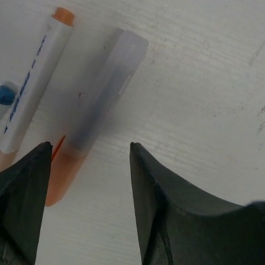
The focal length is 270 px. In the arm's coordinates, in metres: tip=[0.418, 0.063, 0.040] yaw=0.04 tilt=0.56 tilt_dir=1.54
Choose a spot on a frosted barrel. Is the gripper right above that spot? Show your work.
Frosted barrel: pixel (104, 92)
Where the gripper would land: (91, 132)
Error right in the image: about 0.008 m
Error up in the image: about 0.025 m
Image right, in the arm's axes = (cos(yaw), sin(yaw)) = (cos(0.04), sin(0.04)) = (0.999, 0.040)
Image up, in the arm's axes = (-sin(yaw), cos(yaw)) = (-0.040, 0.999)
Move = error right * image right + error up * image up = 0.008 * (0.999, 0.040) + 0.025 * (-0.040, 0.999) = (0.007, 0.025) m
New position = tip + move = (0.418, 0.063) + (0.007, 0.025) = (0.425, 0.088) m
Length of the move = sqrt(0.007^2 + 0.025^2) = 0.026 m
Lined up (within 0.02 m)? 0.026 >= 0.02, so no
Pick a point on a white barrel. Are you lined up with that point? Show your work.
White barrel: pixel (36, 81)
Where the gripper would land: (91, 132)
Error right in the image: about -0.032 m
Error up in the image: about 0.032 m
Image right, in the arm's axes = (cos(yaw), sin(yaw)) = (cos(0.04), sin(0.04)) = (0.999, 0.040)
Image up, in the arm's axes = (-sin(yaw), cos(yaw)) = (-0.040, 0.999)
Move = error right * image right + error up * image up = -0.032 * (0.999, 0.040) + 0.032 * (-0.040, 0.999) = (-0.033, 0.031) m
New position = tip + move = (0.418, 0.063) + (-0.033, 0.031) = (0.385, 0.094) m
Length of the move = sqrt((-0.033)^2 + 0.031^2) = 0.045 m
Lined up (within 0.02 m)? 0.045 >= 0.02, so no
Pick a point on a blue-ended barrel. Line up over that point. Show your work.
Blue-ended barrel: pixel (4, 95)
Where the gripper would land: (91, 132)
Error right in the image: about -0.050 m
Error up in the image: about 0.024 m
Image right, in the arm's axes = (cos(yaw), sin(yaw)) = (cos(0.04), sin(0.04)) = (0.999, 0.040)
Image up, in the arm's axes = (-sin(yaw), cos(yaw)) = (-0.040, 0.999)
Move = error right * image right + error up * image up = -0.050 * (0.999, 0.040) + 0.024 * (-0.040, 0.999) = (-0.051, 0.022) m
New position = tip + move = (0.418, 0.063) + (-0.051, 0.022) = (0.367, 0.085) m
Length of the move = sqrt((-0.051)^2 + 0.022^2) = 0.056 m
Lined up before the move (within 0.02 m)? 0.056 >= 0.02, so no
